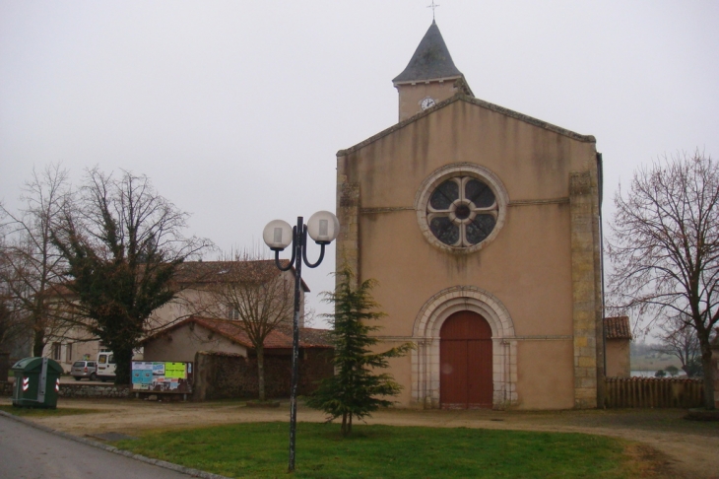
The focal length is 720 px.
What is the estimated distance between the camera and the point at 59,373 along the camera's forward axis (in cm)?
2127

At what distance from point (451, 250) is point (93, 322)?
16567 millimetres

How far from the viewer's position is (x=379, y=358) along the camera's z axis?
14.5m

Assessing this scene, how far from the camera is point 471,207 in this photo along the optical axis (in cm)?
2184

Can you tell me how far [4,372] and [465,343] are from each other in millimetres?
20936

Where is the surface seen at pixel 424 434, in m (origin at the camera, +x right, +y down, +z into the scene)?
(1.31, 3.90, 14.41)

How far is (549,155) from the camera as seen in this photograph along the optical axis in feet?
69.6

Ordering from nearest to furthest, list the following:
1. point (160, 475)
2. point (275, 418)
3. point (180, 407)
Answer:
point (160, 475) < point (275, 418) < point (180, 407)

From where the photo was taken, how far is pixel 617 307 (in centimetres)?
1916

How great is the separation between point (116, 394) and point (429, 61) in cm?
2244

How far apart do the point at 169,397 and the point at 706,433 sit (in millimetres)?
18987

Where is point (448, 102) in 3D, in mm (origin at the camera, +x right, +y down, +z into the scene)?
(2771, -4240, 22359)

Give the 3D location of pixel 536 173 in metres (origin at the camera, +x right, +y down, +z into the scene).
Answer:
(5.22, -1.93, 21.22)

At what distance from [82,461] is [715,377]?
14833mm

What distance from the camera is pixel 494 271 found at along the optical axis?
21.0 m

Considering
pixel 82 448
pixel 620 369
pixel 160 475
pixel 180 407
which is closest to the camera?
pixel 160 475

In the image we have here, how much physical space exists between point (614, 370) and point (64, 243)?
77.5 ft

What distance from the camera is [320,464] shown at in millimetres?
10758

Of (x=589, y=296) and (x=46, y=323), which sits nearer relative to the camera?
(x=589, y=296)

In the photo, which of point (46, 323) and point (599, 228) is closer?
point (599, 228)

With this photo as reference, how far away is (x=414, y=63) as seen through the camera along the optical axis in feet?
124

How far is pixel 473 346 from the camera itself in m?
21.2

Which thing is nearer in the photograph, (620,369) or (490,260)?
(490,260)
